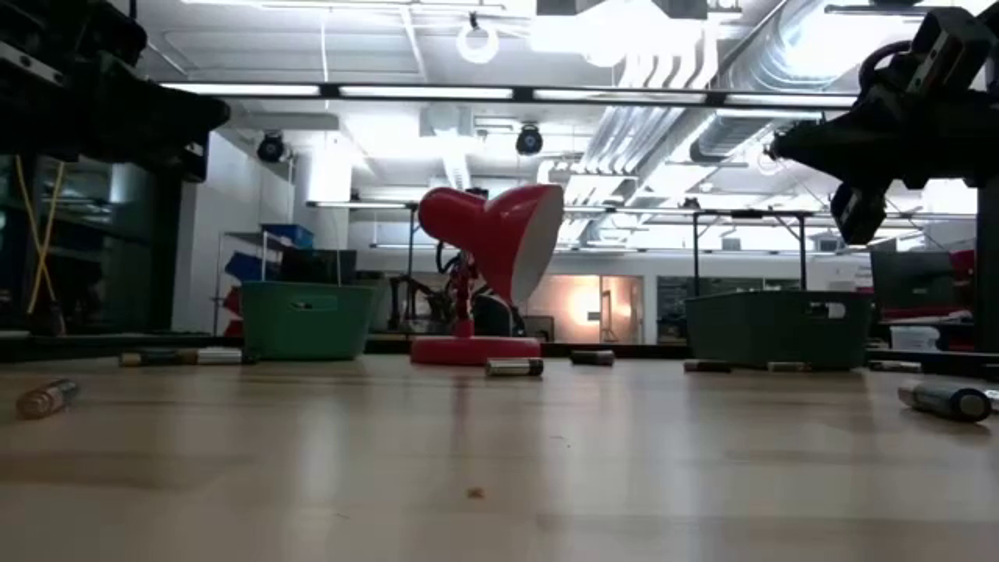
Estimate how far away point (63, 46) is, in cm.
34.7
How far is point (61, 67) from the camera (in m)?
0.341
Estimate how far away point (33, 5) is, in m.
0.382
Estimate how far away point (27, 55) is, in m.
0.311
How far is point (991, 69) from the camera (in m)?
0.389
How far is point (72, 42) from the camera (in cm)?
35.0
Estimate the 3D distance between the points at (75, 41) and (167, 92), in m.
0.074
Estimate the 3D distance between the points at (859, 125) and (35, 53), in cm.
59.3
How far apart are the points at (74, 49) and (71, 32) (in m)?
0.011
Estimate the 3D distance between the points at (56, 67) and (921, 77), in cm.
58.9
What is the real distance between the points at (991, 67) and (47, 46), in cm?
68.4
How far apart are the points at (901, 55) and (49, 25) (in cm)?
62.9
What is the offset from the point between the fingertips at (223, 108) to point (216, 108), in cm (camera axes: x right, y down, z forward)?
-0.3, 0.2, -0.5
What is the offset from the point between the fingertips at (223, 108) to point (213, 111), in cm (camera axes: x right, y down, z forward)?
-0.5, 0.4, -0.5
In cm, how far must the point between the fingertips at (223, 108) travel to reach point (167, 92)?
3.5
